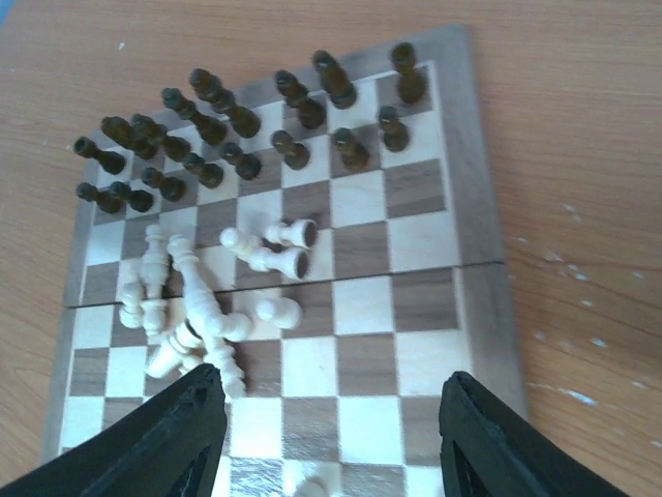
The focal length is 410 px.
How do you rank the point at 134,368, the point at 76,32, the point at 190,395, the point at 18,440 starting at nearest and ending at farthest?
1. the point at 190,395
2. the point at 134,368
3. the point at 18,440
4. the point at 76,32

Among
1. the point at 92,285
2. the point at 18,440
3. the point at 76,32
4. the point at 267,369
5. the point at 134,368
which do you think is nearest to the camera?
the point at 267,369

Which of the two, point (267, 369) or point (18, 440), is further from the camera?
point (18, 440)

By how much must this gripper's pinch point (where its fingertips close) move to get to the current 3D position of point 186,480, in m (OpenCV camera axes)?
(-0.030, 0.013, -0.017)

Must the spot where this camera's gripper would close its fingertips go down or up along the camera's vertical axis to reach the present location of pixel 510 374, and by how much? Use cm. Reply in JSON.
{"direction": "down", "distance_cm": 2.3}

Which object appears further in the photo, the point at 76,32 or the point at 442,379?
the point at 76,32

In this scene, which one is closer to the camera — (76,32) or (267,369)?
(267,369)

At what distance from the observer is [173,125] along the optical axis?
0.955 feet

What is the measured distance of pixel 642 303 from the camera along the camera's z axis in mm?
185

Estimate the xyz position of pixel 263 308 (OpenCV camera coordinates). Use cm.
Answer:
(-3.4, 3.1, 20.7)

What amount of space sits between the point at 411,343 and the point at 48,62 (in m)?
0.47

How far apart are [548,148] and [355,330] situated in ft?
0.47

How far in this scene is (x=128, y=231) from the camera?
10.94 inches

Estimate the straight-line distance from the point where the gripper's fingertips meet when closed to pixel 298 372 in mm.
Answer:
120

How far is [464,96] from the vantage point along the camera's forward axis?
0.710ft

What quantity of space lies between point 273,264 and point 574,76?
19.6cm

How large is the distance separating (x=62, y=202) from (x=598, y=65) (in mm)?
407

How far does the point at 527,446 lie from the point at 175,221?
0.816 ft

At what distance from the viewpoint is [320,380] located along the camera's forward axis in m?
0.20

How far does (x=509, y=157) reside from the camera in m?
0.22

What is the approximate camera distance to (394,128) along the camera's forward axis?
0.671 feet

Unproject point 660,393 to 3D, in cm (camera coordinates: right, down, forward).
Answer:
(14.4, 6.4, 17.5)

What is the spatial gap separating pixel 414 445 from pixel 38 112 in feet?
1.49

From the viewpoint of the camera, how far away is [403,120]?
0.740 ft

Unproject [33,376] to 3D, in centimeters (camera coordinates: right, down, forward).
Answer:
(-23.0, 10.0, 31.0)

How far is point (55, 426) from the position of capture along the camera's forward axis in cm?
25.7

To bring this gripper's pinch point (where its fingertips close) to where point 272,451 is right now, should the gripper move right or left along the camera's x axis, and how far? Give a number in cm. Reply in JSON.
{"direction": "left", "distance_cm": 3.1}
